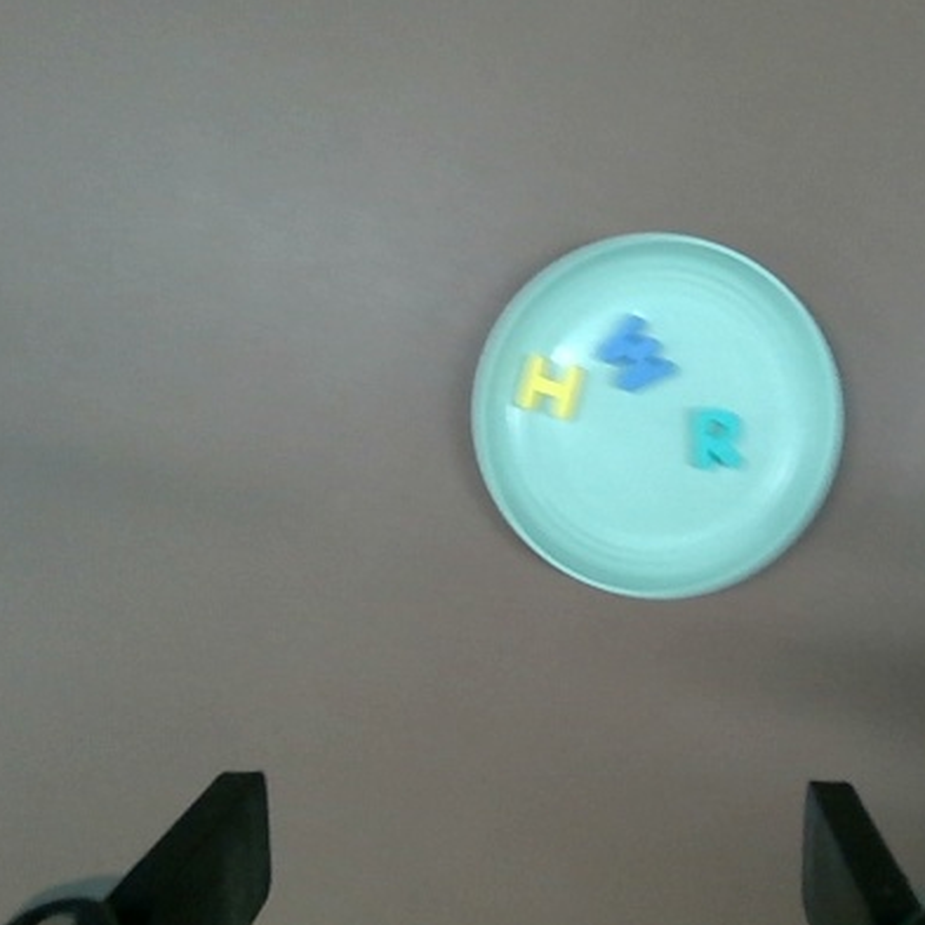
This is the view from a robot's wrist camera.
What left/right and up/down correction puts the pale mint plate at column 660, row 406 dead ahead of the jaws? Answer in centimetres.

Right 4.6 cm; up 7.3 cm

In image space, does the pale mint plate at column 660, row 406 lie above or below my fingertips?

Above

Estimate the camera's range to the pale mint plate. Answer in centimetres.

Approx. 52.4 cm

